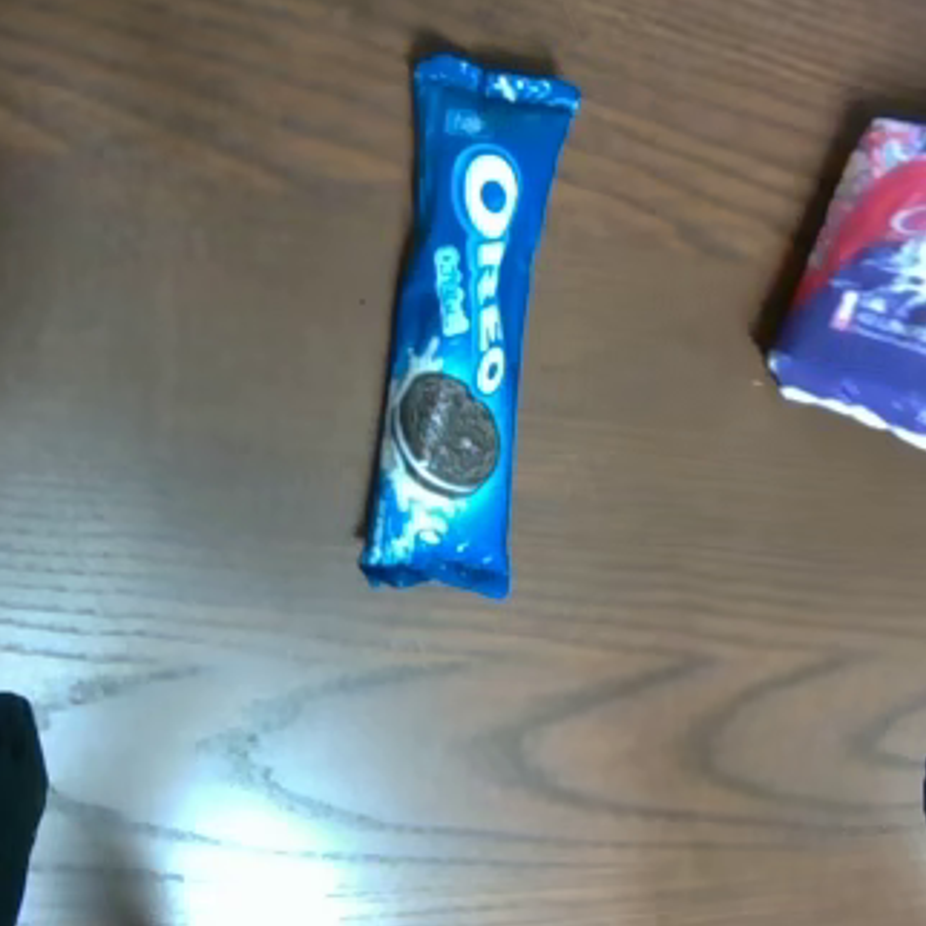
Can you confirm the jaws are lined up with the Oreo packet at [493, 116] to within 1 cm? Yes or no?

No

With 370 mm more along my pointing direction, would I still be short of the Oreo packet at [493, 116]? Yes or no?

No

